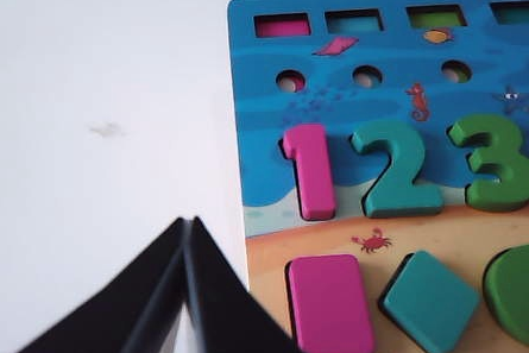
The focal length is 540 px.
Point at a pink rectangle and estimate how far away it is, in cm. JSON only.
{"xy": [329, 304], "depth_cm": 16.7}
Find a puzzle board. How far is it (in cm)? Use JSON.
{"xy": [416, 57], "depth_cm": 23.0}
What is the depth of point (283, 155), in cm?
20.7
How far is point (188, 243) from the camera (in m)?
0.104
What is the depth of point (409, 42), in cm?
23.5
